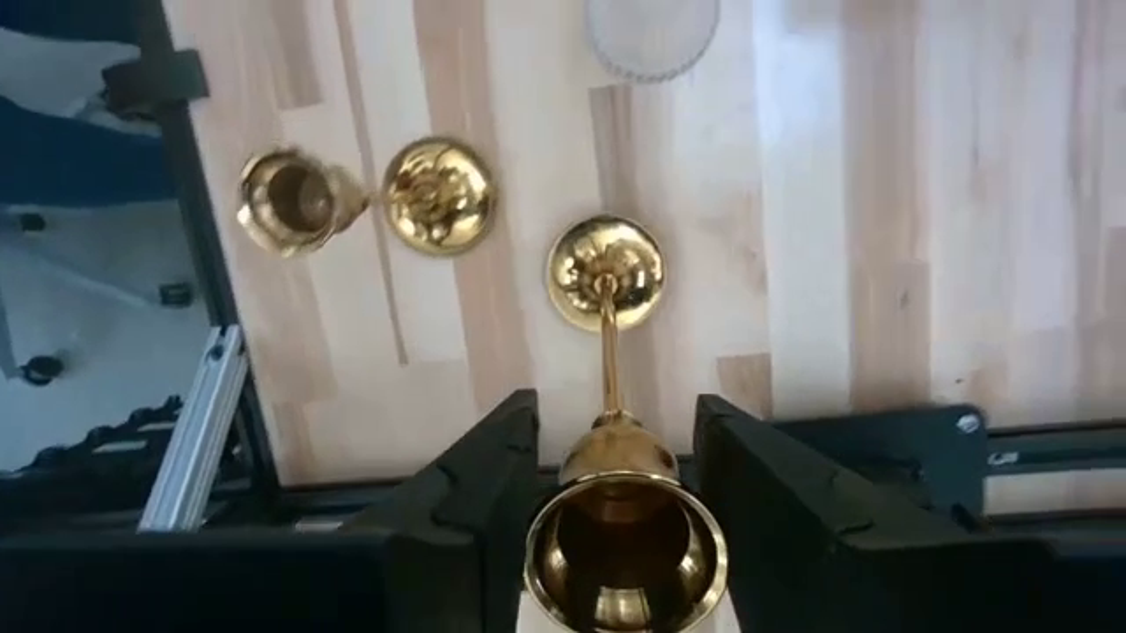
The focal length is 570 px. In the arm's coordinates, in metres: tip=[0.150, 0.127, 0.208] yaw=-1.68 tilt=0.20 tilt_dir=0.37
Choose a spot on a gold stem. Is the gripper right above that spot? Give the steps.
Gold stem: at (604, 283)
Spot straight below the gripper: (619, 414)
Gap right in the image ≈ -0.008 m
Gap up in the image ≈ -0.001 m
Image right, in the arm's axes = (cos(yaw), sin(yaw)) = (cos(-1.68), sin(-1.68)) = (-0.109, -0.994)
Image up, in the arm's axes = (-sin(yaw), cos(yaw)) = (0.994, -0.109)
Move = gap right * image right + gap up * image up = -0.008 * (-0.109, -0.994) + (-0.001) * (0.994, -0.109) = (0.000, 0.008) m
Goal = tip + move = (0.150, 0.127) + (0.000, 0.008) = (0.150, 0.135) m
Distance to move = sqrt(0.000^2 + 0.008^2) = 0.008 m
Lined up (within 0.02 m)? 0.008 < 0.02, so yes
